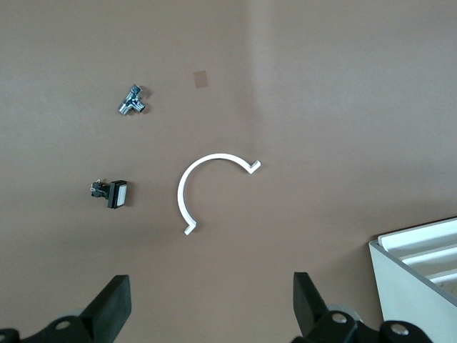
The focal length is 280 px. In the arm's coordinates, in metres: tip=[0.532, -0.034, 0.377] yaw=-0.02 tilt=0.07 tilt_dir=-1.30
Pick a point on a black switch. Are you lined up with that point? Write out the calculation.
Black switch: at (113, 194)
Spot straight below the gripper: (221, 176)
Gap right in the image: about -0.199 m
Gap up in the image: about -0.022 m
Image right, in the arm's axes = (cos(yaw), sin(yaw)) = (cos(-0.02), sin(-0.02)) = (1.000, -0.020)
Image up, in the arm's axes = (-sin(yaw), cos(yaw)) = (0.020, 1.000)
Move = gap right * image right + gap up * image up = -0.199 * (1.000, -0.020) + (-0.022) * (0.020, 1.000) = (-0.199, -0.018) m
Target = tip + move = (0.532, -0.034) + (-0.199, -0.018) = (0.333, -0.052) m
Length of the move = sqrt((-0.199)^2 + (-0.018)^2) = 0.200 m
Lined up (within 0.02 m)? 0.200 >= 0.02, so no
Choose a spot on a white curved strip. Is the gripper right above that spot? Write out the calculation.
White curved strip: at (182, 189)
Spot straight below the gripper: (221, 176)
Gap right in the image: about -0.076 m
Gap up in the image: about -0.021 m
Image right, in the arm's axes = (cos(yaw), sin(yaw)) = (cos(-0.02), sin(-0.02)) = (1.000, -0.020)
Image up, in the arm's axes = (-sin(yaw), cos(yaw)) = (0.020, 1.000)
Move = gap right * image right + gap up * image up = -0.076 * (1.000, -0.020) + (-0.021) * (0.020, 1.000) = (-0.076, -0.019) m
Target = tip + move = (0.532, -0.034) + (-0.076, -0.019) = (0.456, -0.053) m
Length of the move = sqrt((-0.076)^2 + (-0.019)^2) = 0.078 m
Lined up (within 0.02 m)? 0.078 >= 0.02, so no
